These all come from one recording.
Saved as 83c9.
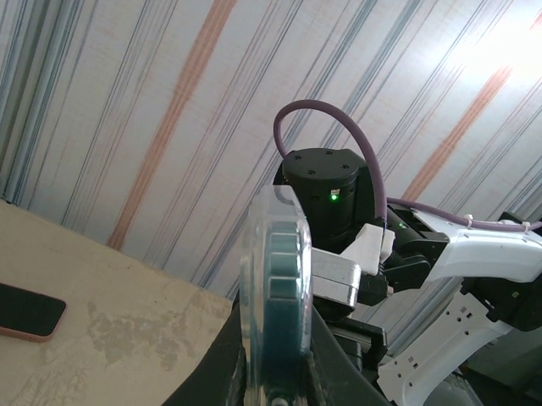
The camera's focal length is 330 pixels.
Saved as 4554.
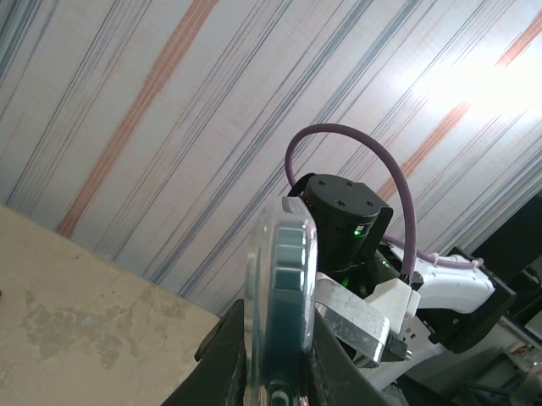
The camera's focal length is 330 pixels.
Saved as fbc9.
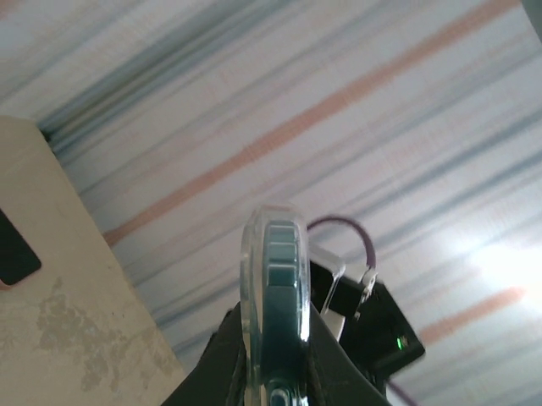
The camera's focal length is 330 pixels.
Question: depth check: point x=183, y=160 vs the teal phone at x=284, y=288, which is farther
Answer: point x=183, y=160

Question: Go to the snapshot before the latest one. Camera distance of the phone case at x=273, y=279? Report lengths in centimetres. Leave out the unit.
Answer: 7.3

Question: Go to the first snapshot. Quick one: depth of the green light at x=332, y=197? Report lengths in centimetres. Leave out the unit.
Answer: 23.6

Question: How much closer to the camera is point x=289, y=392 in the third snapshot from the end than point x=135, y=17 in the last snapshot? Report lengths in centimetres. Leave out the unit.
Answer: 46.4

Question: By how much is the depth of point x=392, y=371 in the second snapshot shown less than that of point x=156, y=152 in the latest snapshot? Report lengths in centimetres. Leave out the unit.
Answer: 24.3

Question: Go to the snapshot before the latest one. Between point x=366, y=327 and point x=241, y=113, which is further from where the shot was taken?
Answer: point x=241, y=113

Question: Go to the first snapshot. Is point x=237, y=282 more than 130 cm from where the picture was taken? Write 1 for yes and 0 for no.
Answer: 0

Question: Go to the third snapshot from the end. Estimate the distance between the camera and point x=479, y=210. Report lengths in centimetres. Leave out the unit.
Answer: 75.1

